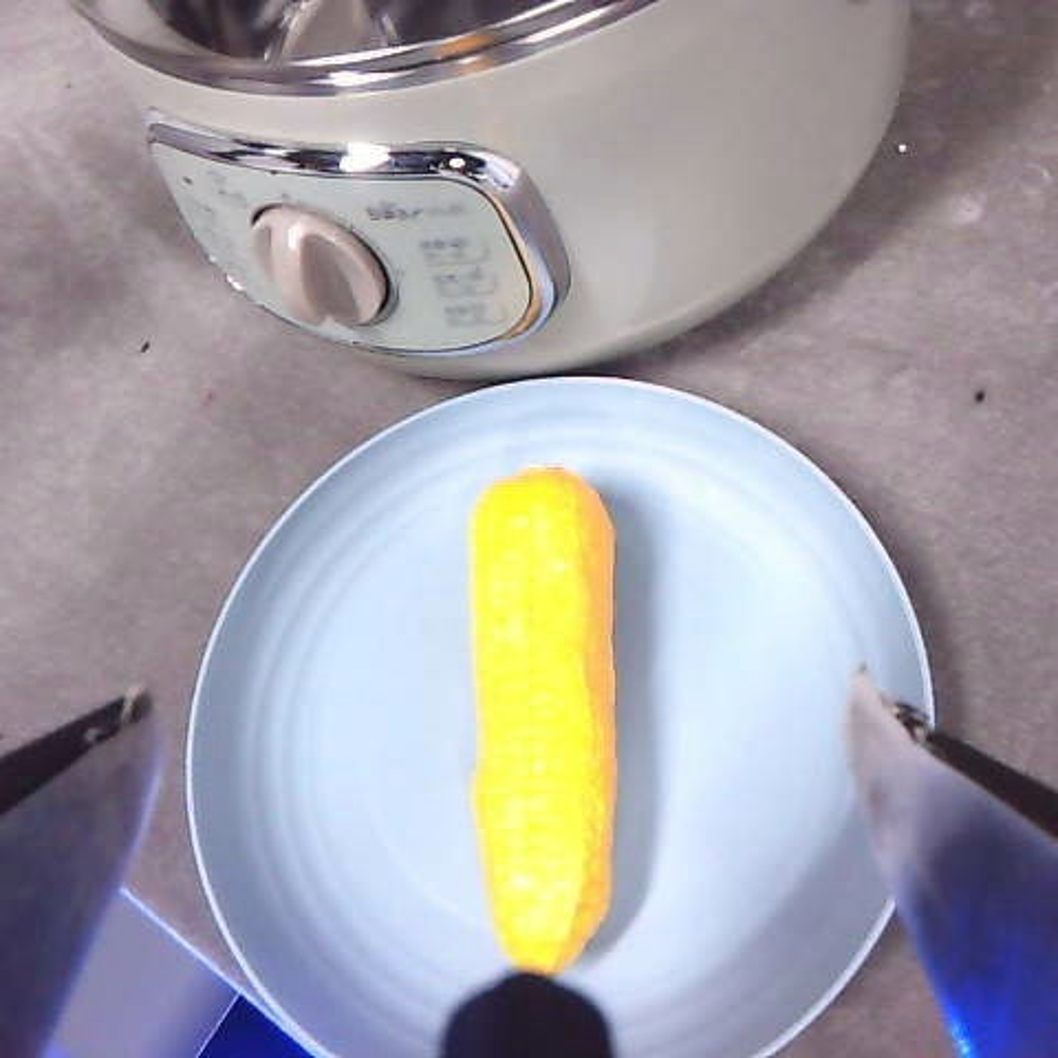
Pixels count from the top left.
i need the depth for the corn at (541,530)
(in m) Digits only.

0.263

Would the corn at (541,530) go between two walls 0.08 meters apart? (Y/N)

Y

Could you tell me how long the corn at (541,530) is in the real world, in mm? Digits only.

128

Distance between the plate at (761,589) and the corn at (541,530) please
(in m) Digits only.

0.069

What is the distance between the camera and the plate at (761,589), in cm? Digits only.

28.3

